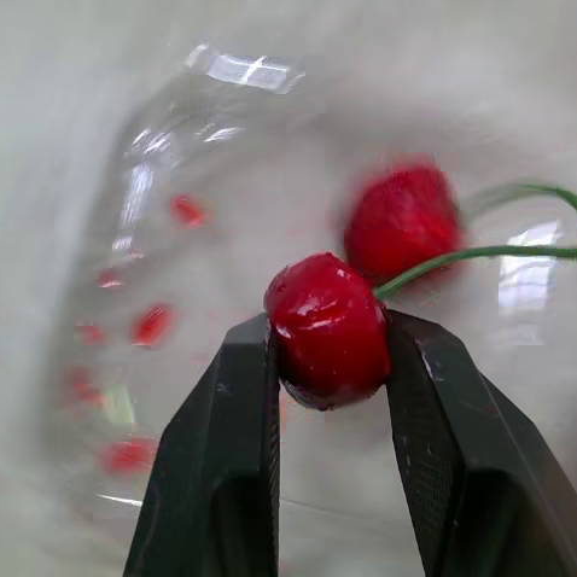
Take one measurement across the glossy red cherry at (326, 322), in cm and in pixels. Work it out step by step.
True size ≈ 2.8 cm
Opposite edges: (312, 256), (345, 404)
Size in the image = √((345 - 312)² + (404 - 256)²) = 152 px
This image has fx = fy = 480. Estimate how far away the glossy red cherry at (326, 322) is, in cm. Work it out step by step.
Depth = focal length · true size / size in the image = 480 · 2.8 / 152 = 8.8 cm
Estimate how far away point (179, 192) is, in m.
0.133
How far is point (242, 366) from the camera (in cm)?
7.3
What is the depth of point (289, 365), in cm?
8.6
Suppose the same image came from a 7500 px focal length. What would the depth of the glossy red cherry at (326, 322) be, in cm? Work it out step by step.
Depth = focal length · true size / size in the image = 7500 · 2.8 / 152 = 138.2 cm
